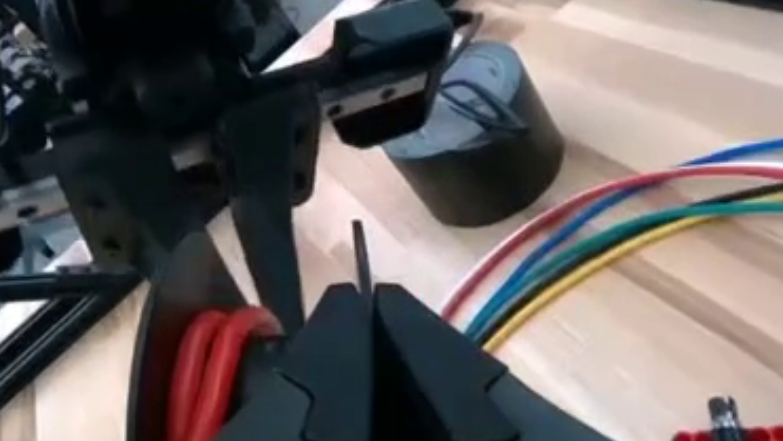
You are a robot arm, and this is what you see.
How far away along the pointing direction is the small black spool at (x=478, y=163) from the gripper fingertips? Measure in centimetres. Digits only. 29.8
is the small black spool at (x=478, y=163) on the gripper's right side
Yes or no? Yes.
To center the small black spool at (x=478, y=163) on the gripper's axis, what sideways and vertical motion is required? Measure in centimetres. right by 9.5, down by 7.3
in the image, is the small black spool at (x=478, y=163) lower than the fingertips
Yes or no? No.
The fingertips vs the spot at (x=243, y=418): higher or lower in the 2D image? Higher.
